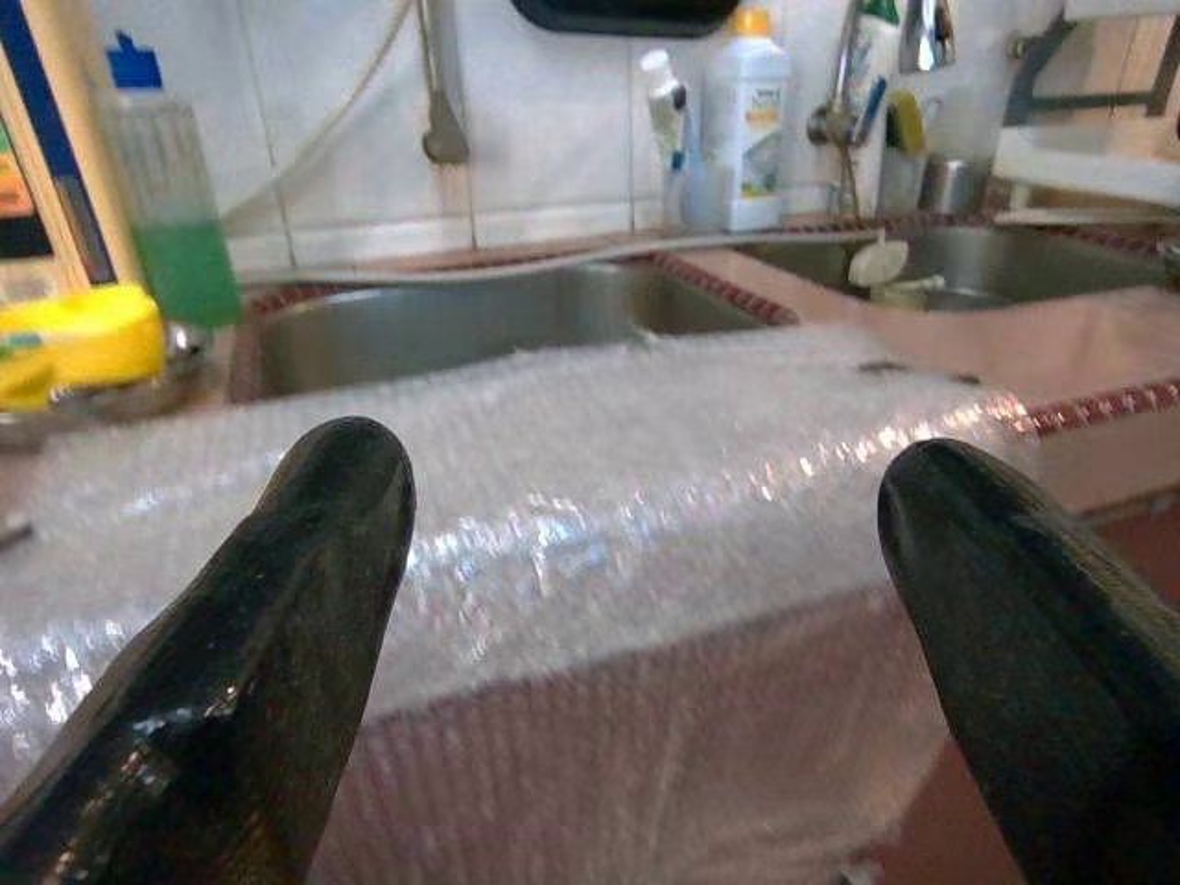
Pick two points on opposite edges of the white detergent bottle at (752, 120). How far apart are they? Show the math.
Real span ≈ 8.7 cm
Endpoints: (705, 118), (782, 122)
Span in pixels = sqrt((782 - 705)^2 + (122 - 118)^2) = 77 px
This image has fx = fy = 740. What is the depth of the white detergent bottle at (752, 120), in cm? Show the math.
Distance from the camera = focal length * real span / span in pixels = 740 * 8.7 / 77 = 83.6 cm
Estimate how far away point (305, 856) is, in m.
0.070
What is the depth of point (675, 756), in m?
0.367
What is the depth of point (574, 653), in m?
0.318
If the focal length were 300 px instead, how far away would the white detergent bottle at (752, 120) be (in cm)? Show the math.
Distance from the camera = focal length * real span / span in pixels = 300 * 8.7 / 77 = 33.9 cm
